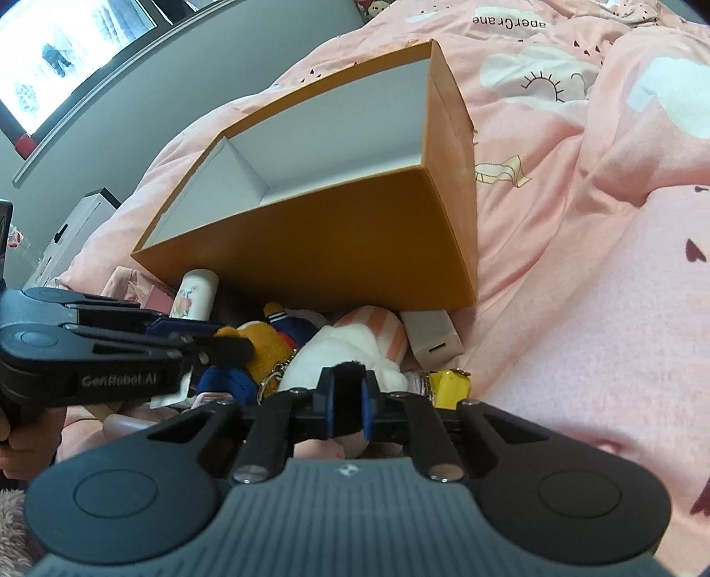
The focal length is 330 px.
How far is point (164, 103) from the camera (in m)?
1.127
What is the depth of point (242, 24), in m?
1.213
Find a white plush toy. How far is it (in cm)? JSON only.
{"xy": [341, 350], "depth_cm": 19.2}
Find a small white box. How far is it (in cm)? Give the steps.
Location: (432, 339)
Opposite edges: (409, 344), (454, 326)
Apparent span = sqrt((454 - 409)^2 + (344 - 326)^2) = 48 px
Real span ≈ 3.3 cm
Distance from the camera = focal length * real span / apparent span = 330 * 3.3 / 48 = 22.7 cm
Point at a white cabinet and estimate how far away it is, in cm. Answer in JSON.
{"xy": [75, 226], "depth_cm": 63.3}
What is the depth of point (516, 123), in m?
0.291
